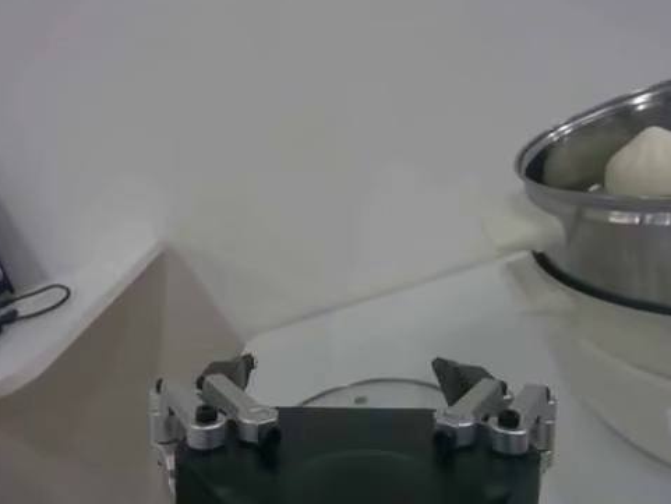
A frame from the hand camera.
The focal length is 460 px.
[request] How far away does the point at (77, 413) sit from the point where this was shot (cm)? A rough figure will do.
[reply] 84 centimeters
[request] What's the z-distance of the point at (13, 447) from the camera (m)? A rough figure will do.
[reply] 0.87 meters
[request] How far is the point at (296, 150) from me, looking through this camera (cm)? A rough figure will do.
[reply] 66 centimeters
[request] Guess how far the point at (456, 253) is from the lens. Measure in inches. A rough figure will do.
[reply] 28 inches
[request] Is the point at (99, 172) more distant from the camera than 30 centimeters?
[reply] Yes
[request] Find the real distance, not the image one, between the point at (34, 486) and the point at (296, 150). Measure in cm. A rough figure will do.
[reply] 86 centimeters
